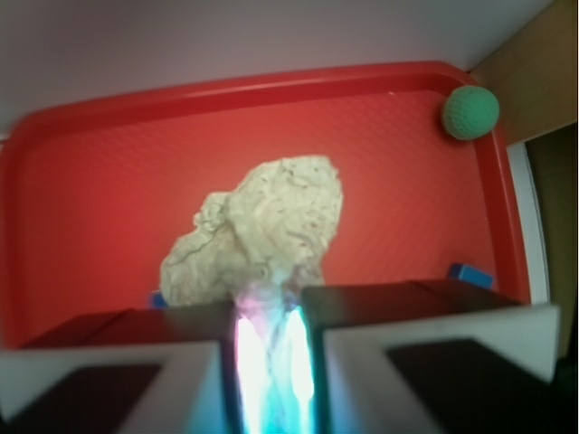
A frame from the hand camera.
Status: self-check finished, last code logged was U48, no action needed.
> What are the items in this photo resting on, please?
They are resting on a red tray.
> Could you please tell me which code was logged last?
The last code logged was U48.
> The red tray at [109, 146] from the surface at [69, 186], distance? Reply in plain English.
I get 45 mm.
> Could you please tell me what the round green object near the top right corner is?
It is a small green ball with a textured surface.
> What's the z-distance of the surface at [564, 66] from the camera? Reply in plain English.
Looks like 160 mm.
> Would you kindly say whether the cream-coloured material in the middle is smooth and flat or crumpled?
It is crumpled.
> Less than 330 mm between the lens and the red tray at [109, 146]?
yes
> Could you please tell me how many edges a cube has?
A cube has twelve edges.
